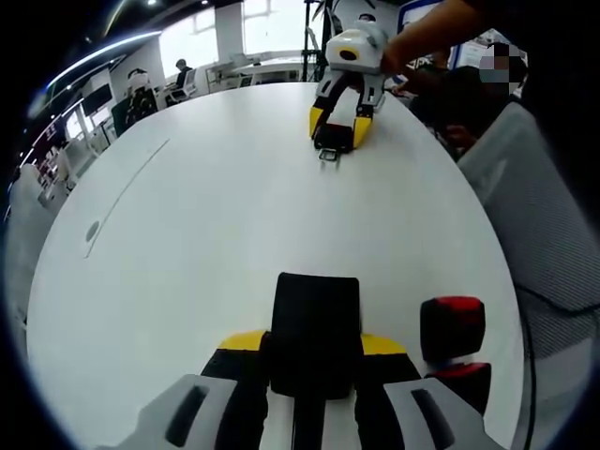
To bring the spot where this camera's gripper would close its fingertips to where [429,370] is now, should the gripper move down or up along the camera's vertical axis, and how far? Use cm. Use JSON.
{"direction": "down", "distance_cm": 4.3}

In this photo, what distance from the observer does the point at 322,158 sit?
0.776 feet

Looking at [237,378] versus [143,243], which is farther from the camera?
[143,243]

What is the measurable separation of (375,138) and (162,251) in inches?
13.30

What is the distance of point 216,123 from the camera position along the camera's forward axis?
13.36 inches

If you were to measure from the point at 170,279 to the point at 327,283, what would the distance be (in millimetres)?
143

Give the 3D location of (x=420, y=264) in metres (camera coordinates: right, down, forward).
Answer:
(0.101, 0.023, 0.158)

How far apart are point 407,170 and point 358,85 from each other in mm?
168

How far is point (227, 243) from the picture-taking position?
0.558ft

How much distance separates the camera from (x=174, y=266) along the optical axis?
15.5cm

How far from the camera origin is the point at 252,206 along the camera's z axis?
195mm

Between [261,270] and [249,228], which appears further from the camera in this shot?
[249,228]

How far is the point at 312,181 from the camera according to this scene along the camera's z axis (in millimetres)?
216

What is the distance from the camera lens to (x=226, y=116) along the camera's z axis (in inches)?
14.09

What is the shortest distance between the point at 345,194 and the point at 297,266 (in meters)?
0.096

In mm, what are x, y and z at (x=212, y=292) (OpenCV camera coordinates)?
(-78, 43, 144)

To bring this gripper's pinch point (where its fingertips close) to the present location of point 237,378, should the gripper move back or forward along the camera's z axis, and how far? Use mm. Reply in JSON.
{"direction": "back", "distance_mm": 55}

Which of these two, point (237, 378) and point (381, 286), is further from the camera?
point (381, 286)

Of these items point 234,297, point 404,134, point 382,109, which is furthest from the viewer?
point 382,109

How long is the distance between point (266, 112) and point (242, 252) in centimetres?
33.6

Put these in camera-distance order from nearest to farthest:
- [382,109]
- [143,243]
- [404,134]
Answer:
[143,243]
[404,134]
[382,109]

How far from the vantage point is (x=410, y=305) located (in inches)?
5.45

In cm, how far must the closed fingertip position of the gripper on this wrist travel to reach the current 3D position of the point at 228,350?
5.6

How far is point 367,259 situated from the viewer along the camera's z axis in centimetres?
16.2

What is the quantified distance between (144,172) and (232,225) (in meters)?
0.255

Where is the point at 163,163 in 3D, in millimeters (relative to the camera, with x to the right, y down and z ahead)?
(-253, -131, 260)

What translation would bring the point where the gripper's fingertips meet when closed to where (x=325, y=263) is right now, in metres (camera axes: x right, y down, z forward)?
(0.010, -0.038, 0.044)
